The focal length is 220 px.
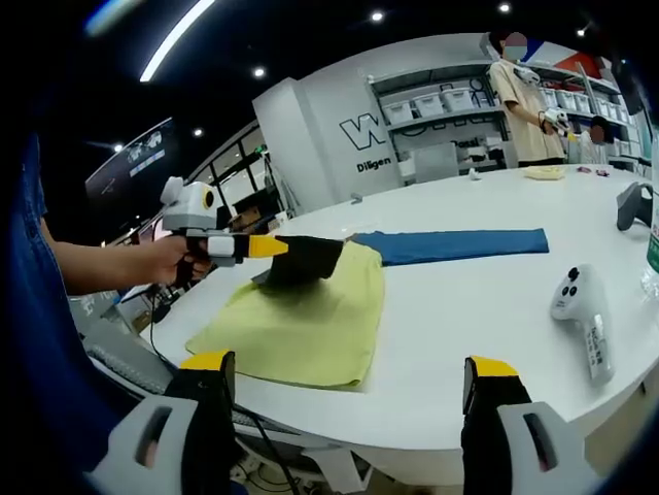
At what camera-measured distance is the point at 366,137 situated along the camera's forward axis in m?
2.539

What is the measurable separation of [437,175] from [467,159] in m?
0.496

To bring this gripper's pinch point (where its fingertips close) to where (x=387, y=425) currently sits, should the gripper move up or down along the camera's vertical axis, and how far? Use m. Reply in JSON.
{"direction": "down", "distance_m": 0.075}

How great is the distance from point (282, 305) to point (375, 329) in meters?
0.190

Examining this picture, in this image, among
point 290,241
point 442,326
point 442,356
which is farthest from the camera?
point 290,241

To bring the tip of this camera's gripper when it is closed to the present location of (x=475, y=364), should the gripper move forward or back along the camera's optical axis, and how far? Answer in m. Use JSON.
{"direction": "back", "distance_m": 0.044}

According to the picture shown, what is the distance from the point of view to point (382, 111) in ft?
7.391

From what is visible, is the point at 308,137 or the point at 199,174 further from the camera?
the point at 199,174

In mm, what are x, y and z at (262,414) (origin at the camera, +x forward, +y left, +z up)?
(170, 82, -158)

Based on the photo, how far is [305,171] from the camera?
2.732m

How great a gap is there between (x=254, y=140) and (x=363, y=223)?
3837 mm

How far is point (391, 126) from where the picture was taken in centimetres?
188.5

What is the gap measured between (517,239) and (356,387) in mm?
342

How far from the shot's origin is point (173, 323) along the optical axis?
0.471 m

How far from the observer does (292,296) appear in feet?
1.268

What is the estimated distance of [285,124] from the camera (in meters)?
2.480

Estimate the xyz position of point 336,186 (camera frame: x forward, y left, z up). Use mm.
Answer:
(2928, 83, 1019)

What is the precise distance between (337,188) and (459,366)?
300.0cm

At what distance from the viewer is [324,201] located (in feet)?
9.407

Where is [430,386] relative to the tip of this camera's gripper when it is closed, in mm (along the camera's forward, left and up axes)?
(24, -64, -53)

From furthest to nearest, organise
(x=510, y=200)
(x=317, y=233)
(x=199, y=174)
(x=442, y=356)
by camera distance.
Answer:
(x=199, y=174) → (x=317, y=233) → (x=510, y=200) → (x=442, y=356)

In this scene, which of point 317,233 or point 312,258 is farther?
point 317,233

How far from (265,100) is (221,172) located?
2.194 m

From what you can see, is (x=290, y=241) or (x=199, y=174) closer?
(x=290, y=241)

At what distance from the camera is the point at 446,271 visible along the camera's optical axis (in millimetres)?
298

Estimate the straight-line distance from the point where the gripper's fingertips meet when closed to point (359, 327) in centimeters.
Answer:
12.9

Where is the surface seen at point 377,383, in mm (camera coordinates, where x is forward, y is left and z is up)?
(175, -32, -114)
